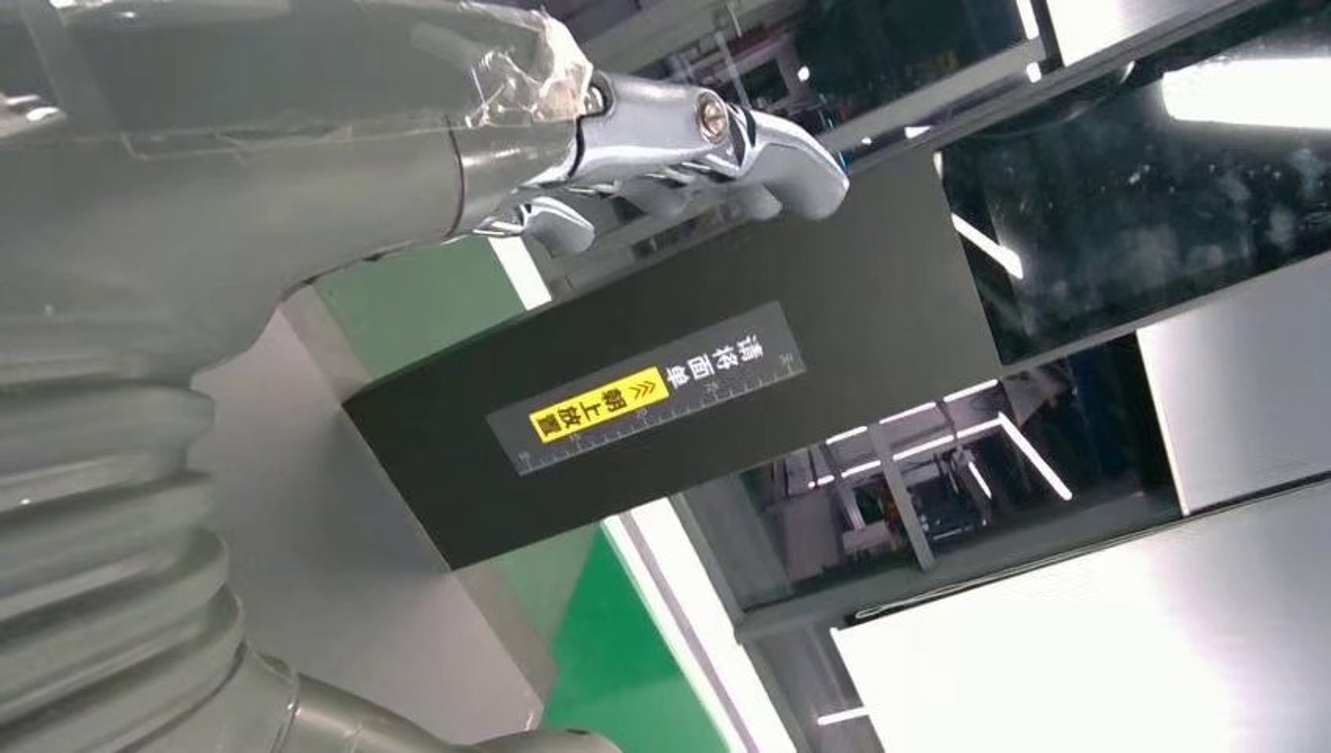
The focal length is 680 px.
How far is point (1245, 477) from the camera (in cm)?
250.9
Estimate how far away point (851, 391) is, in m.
0.41
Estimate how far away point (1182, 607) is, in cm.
266.2
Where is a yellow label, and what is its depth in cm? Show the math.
Pixel: (617, 399)
Opposite edges: (535, 430), (665, 381)
Size in pixels = √((665 - 535)² + (430 - 381)²) = 139 px
Actual size ≈ 9.3 cm
Depth = focal length × actual size / size in pixels = 680 × 9.3 / 139 = 45.5 cm
